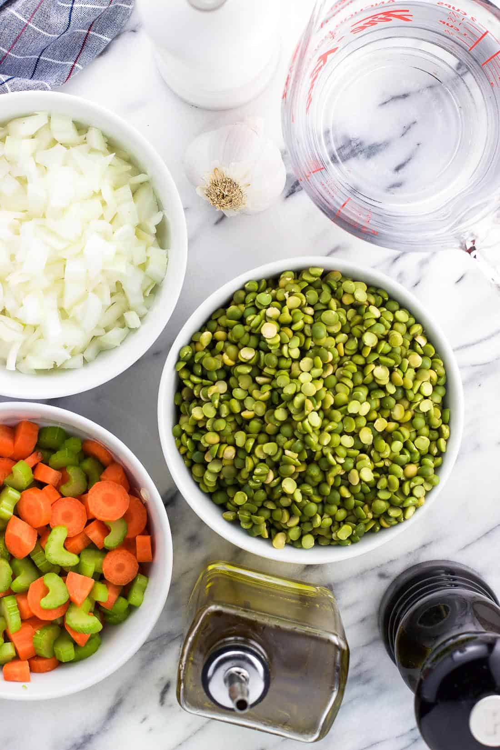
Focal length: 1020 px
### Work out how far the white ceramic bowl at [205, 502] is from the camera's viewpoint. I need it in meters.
0.508

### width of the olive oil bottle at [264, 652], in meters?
0.086

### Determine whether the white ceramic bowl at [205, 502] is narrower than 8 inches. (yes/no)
yes

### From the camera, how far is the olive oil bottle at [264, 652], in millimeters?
502

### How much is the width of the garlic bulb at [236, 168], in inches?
2.1

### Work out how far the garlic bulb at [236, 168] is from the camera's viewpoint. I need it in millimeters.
515

